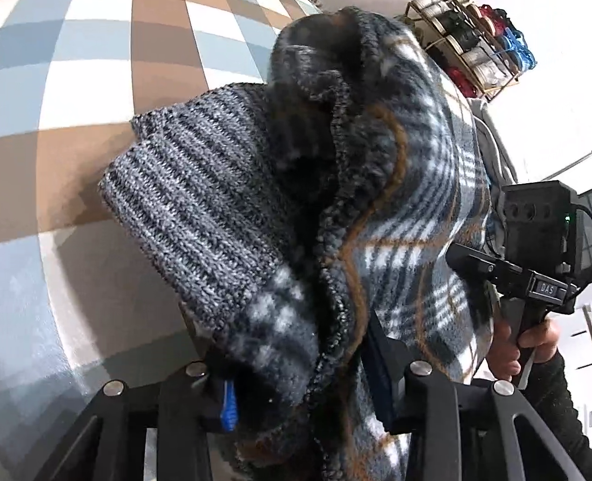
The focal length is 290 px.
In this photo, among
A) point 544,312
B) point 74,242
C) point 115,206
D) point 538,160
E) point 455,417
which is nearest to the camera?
point 455,417

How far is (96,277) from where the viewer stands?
0.365ft

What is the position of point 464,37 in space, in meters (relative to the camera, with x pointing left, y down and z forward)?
(-0.733, -0.902, 0.866)

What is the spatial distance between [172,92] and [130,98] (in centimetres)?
3.5

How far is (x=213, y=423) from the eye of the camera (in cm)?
6.8

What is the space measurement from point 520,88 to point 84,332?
1.668 metres

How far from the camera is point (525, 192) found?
0.697 ft

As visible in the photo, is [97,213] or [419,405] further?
[97,213]

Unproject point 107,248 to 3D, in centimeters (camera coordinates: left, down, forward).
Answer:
(9.2, 0.4, 11.9)

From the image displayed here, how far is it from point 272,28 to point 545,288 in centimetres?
42.6

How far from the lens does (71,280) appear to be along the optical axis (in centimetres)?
10.1

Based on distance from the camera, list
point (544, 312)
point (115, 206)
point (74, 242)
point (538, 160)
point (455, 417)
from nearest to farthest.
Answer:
point (455, 417) → point (115, 206) → point (74, 242) → point (544, 312) → point (538, 160)

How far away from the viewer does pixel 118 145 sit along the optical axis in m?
0.138

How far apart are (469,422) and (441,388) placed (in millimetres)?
16

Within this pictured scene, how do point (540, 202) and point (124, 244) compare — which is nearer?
point (124, 244)

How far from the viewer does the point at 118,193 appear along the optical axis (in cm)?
8.1

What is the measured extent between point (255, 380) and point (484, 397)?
76 millimetres

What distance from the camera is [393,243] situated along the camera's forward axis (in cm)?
11.7

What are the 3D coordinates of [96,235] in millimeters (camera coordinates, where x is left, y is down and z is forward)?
(98, -3, 116)

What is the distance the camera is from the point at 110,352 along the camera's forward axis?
10.4 centimetres

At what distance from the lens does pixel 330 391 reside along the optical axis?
0.099 metres

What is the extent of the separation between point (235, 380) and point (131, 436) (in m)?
0.041
